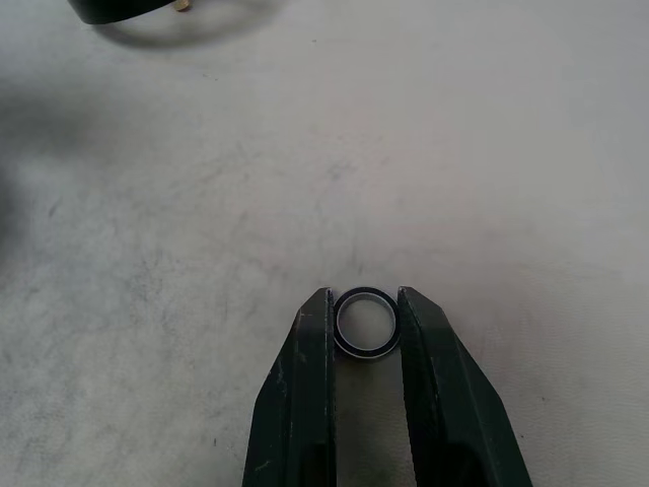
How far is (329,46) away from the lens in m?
0.163

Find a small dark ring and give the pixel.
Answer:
(363, 323)

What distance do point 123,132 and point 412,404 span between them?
0.127 metres

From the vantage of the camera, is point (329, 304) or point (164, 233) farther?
point (164, 233)

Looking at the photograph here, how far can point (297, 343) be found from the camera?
7.7cm

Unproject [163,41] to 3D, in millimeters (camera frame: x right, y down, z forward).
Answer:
(-65, -85, 166)

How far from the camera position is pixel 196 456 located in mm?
89

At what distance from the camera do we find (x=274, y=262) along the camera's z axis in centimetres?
11.4

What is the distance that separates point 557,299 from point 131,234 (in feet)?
0.398

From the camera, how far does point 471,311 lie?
0.106 meters

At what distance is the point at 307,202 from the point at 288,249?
0.056 feet

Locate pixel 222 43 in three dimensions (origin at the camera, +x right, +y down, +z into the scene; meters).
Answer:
(-0.040, -0.083, 0.165)

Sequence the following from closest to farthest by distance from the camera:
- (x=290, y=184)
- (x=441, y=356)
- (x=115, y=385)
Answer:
1. (x=441, y=356)
2. (x=115, y=385)
3. (x=290, y=184)

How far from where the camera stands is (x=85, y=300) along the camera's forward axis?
0.108m

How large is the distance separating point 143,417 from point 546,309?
0.105 meters

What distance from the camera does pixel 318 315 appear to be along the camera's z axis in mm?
83

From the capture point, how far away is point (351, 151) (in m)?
0.133
